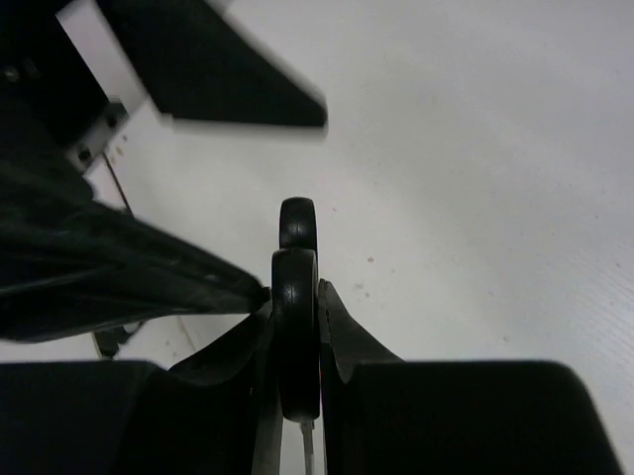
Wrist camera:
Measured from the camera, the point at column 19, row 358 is 0.571 m away.
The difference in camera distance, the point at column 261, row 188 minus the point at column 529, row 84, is 0.119 m.
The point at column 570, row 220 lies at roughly 0.289 m from the camera.
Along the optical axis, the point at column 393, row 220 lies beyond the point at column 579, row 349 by 0.102 m.
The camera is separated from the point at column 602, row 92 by 0.309 m.
